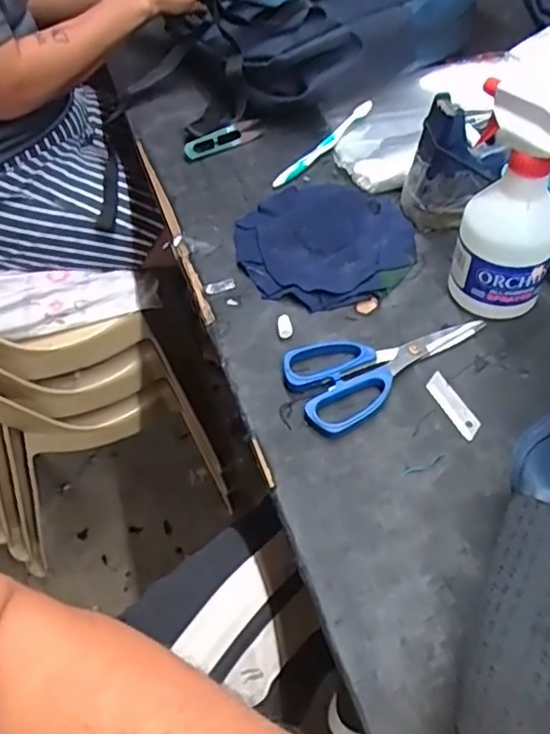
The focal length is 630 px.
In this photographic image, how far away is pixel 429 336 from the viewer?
21.11 inches

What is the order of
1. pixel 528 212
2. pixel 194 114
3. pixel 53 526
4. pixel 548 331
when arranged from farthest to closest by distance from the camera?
1. pixel 53 526
2. pixel 194 114
3. pixel 548 331
4. pixel 528 212

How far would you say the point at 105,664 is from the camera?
0.31 m

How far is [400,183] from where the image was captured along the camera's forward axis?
656mm

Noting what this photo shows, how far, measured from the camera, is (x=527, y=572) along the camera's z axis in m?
0.33

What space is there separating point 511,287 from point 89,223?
1.794ft

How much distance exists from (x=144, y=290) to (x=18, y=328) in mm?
167

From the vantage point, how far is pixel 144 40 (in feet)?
2.87

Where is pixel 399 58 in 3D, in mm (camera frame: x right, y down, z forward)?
(149, -369, 733)

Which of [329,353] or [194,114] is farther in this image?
[194,114]

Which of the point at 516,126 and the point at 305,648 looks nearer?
the point at 516,126

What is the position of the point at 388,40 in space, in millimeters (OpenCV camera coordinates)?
(133, -382, 717)

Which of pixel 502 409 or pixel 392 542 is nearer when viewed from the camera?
pixel 392 542

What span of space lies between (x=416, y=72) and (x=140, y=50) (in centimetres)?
40.3

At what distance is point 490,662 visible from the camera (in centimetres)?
31.3

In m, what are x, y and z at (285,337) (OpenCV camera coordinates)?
(0.009, -0.025, 0.546)

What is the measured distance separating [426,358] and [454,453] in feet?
0.29

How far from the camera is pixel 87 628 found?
33.4 cm

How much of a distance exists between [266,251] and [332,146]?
19.6 centimetres

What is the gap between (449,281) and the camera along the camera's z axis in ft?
1.88

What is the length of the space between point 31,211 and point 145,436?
0.68m

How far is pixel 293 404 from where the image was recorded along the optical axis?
0.50m

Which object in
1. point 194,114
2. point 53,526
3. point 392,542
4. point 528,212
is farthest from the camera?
point 53,526
